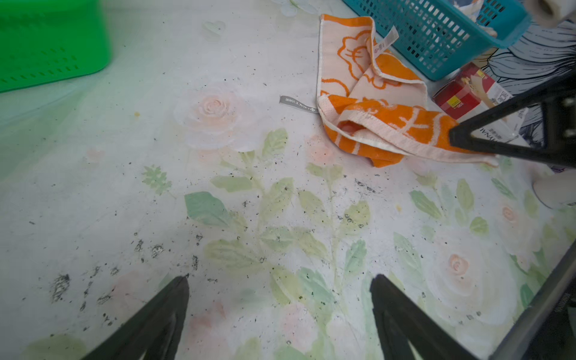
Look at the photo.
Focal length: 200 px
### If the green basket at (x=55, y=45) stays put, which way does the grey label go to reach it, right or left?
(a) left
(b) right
(a)

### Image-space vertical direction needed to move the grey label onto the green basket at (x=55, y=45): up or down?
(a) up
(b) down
(a)

